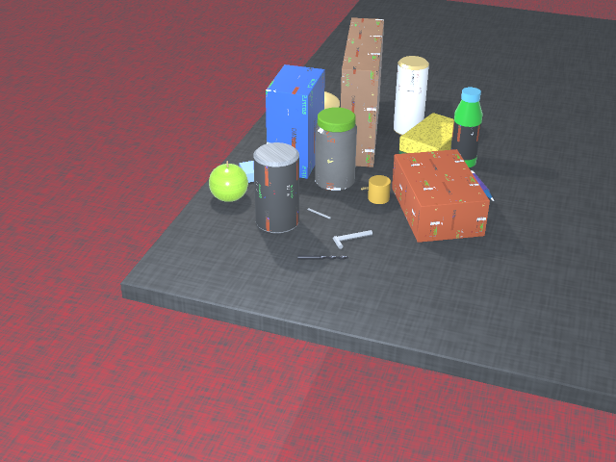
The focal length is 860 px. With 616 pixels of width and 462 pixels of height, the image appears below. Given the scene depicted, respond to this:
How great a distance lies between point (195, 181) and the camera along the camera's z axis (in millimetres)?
2713

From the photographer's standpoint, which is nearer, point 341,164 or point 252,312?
point 252,312

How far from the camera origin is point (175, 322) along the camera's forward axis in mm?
2155

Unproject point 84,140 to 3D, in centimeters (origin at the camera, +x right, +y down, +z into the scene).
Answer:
(-76.2, -31.0, 293.1)

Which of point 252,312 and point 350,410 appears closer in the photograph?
point 252,312

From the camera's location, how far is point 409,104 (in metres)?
1.495

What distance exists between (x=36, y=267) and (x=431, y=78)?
1.228m

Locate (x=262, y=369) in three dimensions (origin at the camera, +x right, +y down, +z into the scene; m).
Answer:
(-0.107, 0.324, 2.021)

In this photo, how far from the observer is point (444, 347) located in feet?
3.542

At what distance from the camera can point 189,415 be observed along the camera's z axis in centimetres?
190.0

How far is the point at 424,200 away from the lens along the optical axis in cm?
124.3

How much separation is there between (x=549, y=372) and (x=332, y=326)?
27.3cm

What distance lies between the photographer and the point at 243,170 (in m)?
1.345

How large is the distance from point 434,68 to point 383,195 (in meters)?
0.535

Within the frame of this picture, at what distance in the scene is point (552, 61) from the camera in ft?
5.945

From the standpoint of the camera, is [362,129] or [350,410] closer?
[362,129]

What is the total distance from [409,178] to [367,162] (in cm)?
16.0
